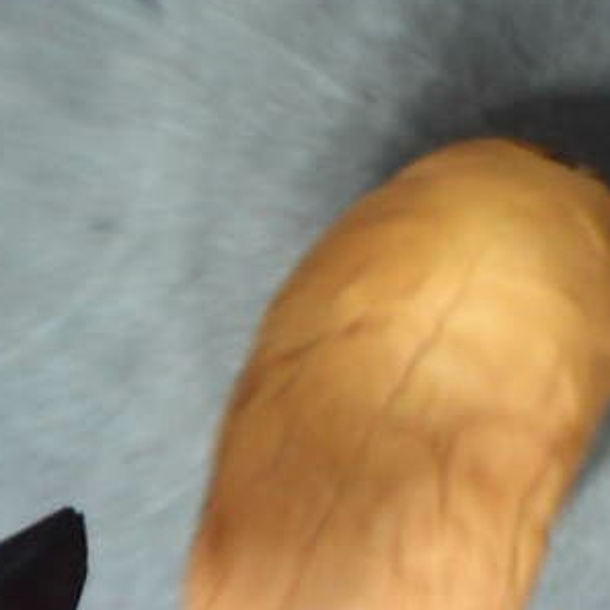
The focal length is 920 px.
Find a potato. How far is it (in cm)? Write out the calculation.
Position in the image: (446, 348)
Edge pixels: (249, 360), (559, 506)
Size in the image = sqrt((559 - 249)^2 + (506 - 360)^2) = 343 px
Actual size ≈ 4.5 cm
Distance = focal length * actual size / size in the image = 920 * 4.5 / 343 = 12.1 cm
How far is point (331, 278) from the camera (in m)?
0.117
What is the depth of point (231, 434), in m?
0.126
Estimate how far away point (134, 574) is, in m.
0.183
